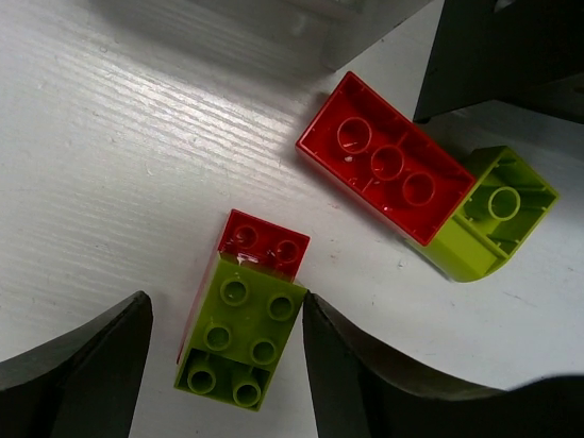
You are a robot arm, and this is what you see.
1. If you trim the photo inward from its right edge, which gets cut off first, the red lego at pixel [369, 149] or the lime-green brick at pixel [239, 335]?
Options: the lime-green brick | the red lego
the red lego
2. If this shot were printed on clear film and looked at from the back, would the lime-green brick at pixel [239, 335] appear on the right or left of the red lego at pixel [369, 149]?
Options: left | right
right
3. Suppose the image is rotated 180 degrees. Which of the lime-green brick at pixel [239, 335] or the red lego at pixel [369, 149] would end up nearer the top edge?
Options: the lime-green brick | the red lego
the lime-green brick
